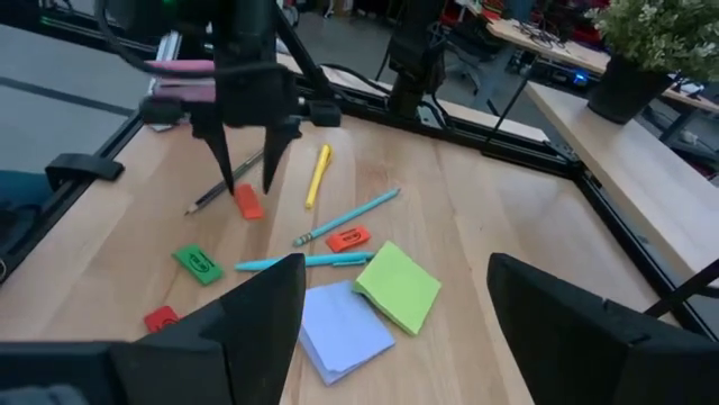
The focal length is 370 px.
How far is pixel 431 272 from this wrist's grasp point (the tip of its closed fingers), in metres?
0.312

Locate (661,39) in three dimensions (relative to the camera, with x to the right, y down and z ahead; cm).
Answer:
(36.1, -19.8, 43.3)

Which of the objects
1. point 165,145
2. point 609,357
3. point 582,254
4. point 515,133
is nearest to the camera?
point 609,357

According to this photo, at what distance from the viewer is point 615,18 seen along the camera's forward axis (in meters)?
0.469

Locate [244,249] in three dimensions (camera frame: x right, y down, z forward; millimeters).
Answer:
(-114, 44, 356)

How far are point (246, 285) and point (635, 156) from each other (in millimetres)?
529

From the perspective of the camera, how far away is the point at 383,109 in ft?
2.081

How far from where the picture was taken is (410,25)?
0.542 metres

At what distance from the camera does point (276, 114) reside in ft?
0.989

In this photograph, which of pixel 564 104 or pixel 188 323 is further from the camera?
pixel 564 104

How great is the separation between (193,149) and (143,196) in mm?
97

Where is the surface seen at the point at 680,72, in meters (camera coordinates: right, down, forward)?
(0.393, -0.162, 0.443)

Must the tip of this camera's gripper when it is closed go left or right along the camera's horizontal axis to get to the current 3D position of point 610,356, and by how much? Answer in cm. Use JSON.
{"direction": "right", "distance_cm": 3.1}

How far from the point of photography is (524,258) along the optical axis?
1.561 ft

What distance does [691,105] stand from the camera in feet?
7.897

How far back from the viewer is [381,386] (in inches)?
11.62

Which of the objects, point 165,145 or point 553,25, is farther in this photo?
point 553,25

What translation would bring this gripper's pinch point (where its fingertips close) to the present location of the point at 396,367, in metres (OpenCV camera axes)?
(0.020, 0.121, 0.202)

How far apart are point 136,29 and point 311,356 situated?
27.8cm

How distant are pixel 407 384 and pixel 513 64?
3.670 metres

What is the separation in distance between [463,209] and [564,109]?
204mm

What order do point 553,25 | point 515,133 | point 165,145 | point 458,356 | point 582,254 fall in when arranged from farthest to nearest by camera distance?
point 553,25
point 515,133
point 582,254
point 165,145
point 458,356

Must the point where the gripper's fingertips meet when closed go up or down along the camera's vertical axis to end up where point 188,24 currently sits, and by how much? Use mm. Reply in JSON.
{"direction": "up", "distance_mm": 158}

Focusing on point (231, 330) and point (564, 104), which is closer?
point (231, 330)

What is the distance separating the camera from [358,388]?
0.949 ft

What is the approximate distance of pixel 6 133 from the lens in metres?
1.392

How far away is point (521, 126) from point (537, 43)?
1784 millimetres
